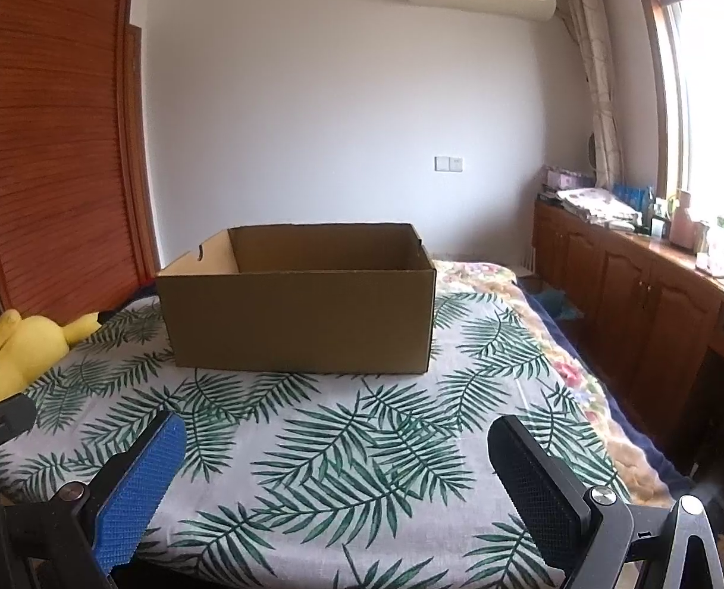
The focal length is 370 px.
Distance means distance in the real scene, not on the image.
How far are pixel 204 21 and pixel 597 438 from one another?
2.694 metres

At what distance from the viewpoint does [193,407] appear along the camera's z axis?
0.345 meters

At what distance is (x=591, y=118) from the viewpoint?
6.255 ft

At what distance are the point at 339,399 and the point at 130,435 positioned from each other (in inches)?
8.72

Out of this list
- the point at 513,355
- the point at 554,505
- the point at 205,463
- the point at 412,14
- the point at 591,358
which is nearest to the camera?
the point at 554,505

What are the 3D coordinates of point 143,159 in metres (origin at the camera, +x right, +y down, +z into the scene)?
(-1.418, -0.906, 1.981)

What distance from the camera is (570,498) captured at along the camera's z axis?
0.063 metres

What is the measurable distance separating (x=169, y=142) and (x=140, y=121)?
10.49 inches

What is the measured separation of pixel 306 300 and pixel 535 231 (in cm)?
220.2

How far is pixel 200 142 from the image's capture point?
205.0cm

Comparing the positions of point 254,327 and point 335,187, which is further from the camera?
point 335,187

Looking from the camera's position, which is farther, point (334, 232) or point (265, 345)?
point (334, 232)

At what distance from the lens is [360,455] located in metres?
0.292

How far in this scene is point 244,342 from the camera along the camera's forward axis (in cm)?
39.2

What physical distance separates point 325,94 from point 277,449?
2.129 m

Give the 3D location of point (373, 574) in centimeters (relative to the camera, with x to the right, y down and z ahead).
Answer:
(1.1, 18.0, 18.6)

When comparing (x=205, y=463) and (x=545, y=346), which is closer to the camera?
(x=205, y=463)

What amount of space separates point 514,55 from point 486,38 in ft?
0.668

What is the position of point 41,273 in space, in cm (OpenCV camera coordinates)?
(-92.1, -7.5, 75.9)

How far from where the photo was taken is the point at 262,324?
1.253 ft

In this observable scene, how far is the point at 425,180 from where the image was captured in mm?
2145

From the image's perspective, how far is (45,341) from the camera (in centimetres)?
59.0

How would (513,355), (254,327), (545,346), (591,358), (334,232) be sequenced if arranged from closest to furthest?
(254,327)
(513,355)
(334,232)
(545,346)
(591,358)
